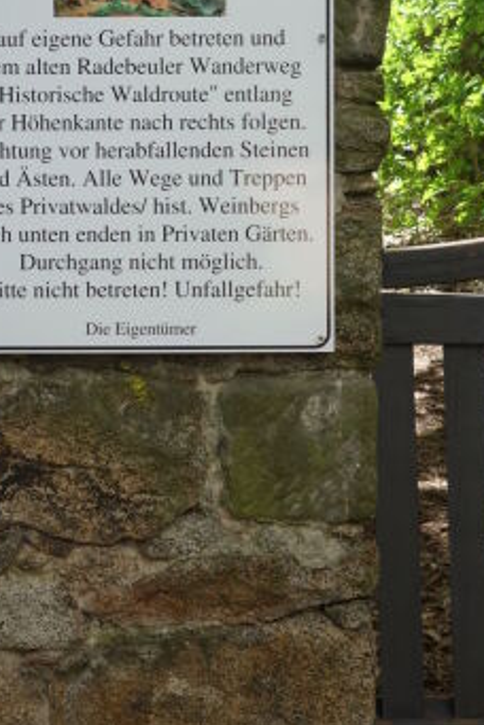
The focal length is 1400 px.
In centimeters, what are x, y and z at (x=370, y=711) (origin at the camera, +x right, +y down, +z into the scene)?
(21, 57, 243)

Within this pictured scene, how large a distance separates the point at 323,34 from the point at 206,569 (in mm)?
892

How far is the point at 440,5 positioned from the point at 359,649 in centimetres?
712

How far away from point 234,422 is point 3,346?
0.40 meters

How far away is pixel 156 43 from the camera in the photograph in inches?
87.7

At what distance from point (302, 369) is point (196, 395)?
0.18 metres

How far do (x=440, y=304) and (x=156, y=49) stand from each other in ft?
3.50

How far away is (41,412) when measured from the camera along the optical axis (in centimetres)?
228

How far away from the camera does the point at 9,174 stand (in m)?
2.23

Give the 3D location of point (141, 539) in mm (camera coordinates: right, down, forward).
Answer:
(-166, 285, 2334)

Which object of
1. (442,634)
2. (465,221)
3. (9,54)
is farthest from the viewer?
(465,221)

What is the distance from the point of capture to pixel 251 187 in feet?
7.47

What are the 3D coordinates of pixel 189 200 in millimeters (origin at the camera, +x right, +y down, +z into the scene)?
(-84, -263, 2273)

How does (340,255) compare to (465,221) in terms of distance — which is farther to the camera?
(465,221)

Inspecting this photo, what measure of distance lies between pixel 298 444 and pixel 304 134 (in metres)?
0.51

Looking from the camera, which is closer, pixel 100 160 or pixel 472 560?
pixel 100 160

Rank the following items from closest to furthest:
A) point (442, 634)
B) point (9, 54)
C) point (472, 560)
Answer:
point (9, 54) → point (472, 560) → point (442, 634)

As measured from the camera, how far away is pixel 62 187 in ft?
7.38

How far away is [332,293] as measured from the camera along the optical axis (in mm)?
2305

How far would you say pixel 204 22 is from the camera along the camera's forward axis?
223cm

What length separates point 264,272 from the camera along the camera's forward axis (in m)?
2.29

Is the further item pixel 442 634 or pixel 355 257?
pixel 442 634

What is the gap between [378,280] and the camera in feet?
7.66
